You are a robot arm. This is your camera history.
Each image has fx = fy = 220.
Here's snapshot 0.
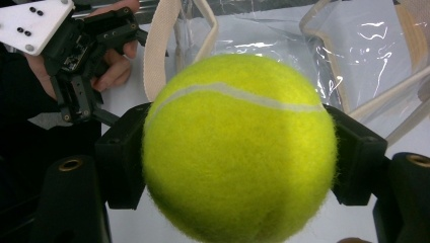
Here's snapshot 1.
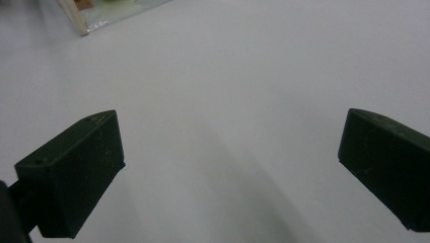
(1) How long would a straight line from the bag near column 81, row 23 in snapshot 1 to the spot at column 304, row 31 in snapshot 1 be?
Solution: 25.9 centimetres.
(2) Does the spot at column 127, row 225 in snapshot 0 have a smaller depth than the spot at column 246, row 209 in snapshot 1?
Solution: No.
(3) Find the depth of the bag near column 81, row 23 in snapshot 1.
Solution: 26.1 centimetres.
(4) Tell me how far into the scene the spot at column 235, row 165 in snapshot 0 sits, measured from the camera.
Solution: 5.4 centimetres.
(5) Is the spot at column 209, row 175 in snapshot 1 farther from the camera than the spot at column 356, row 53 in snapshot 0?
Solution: No.
